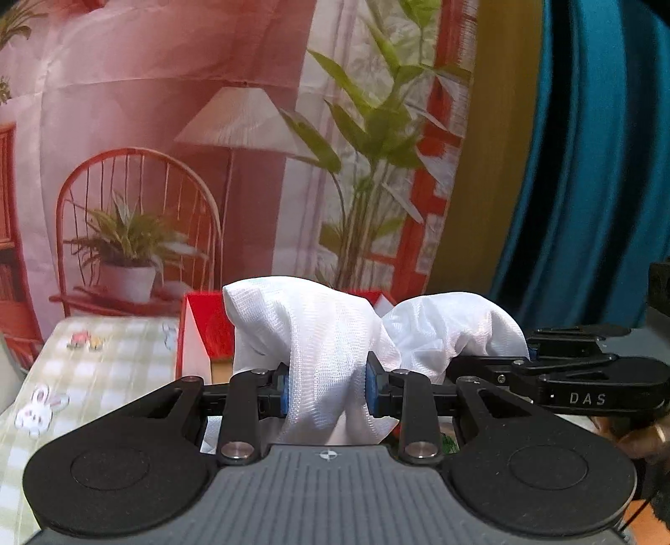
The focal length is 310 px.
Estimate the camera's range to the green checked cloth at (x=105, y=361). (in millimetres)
391 mm
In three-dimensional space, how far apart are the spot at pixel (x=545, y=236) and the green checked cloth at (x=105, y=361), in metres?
1.012 m
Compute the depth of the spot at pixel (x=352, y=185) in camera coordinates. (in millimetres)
619 mm
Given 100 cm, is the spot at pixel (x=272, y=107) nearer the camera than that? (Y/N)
Y
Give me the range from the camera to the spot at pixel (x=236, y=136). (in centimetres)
52.2 cm
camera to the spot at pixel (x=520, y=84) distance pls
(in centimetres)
59.4 cm
